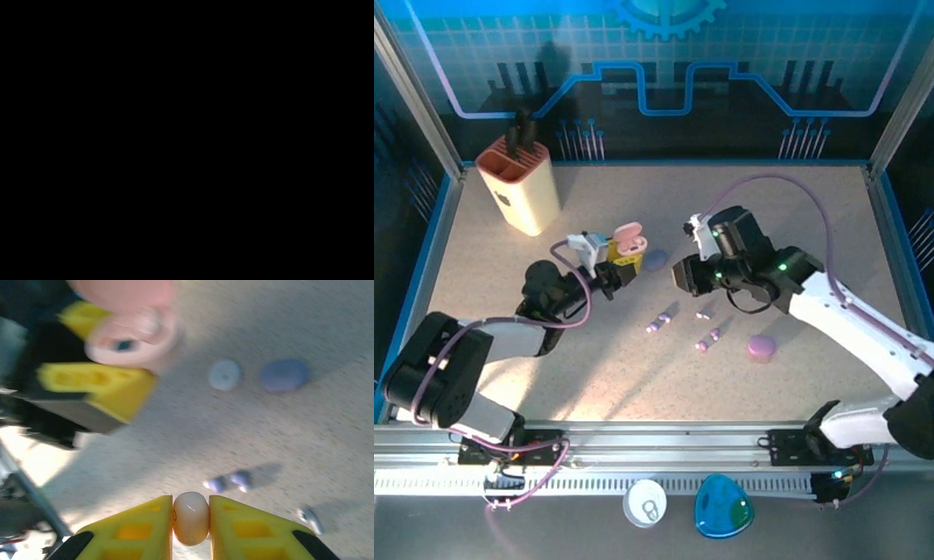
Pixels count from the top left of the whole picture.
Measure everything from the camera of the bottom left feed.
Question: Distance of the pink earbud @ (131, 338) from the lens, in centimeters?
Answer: 12.9

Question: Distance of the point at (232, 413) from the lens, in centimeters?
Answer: 33.6

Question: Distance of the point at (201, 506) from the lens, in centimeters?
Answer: 8.6

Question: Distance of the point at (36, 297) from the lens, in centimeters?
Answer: 54.9

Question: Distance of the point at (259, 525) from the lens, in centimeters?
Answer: 7.0

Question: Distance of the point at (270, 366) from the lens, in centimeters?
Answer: 30.8

